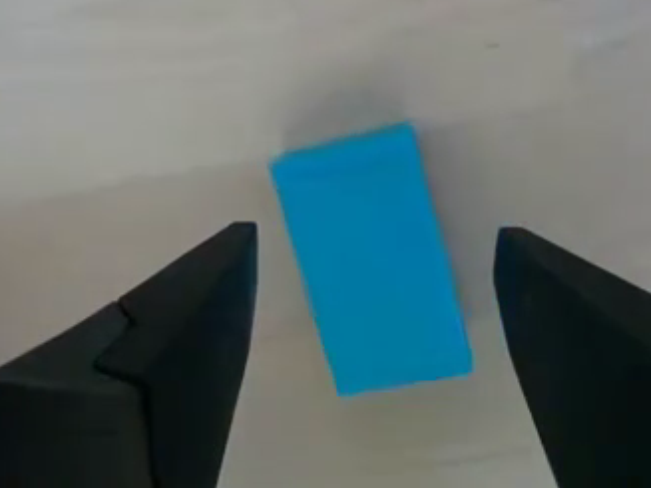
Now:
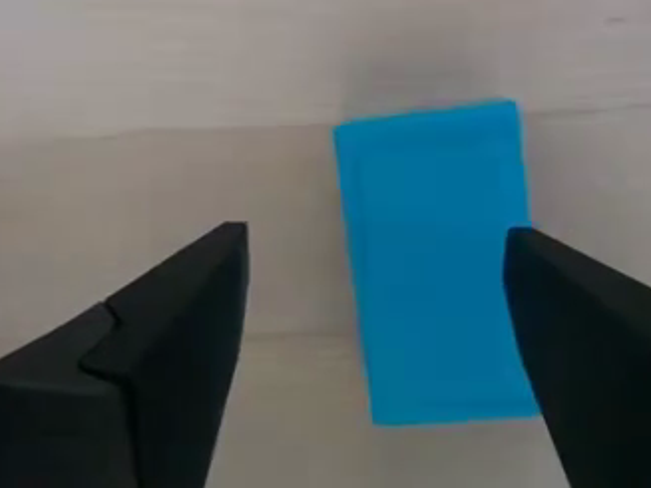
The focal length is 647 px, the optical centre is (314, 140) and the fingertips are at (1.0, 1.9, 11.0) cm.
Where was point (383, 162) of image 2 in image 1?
[315, 185]
